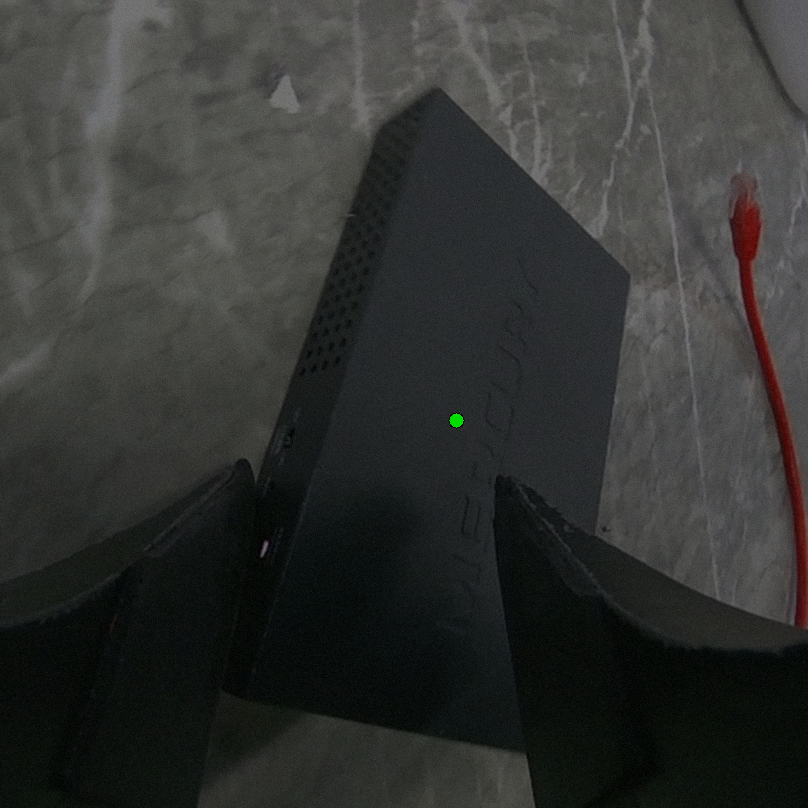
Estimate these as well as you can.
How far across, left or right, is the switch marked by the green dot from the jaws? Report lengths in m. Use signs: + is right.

0.020

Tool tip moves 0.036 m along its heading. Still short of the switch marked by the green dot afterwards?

No.

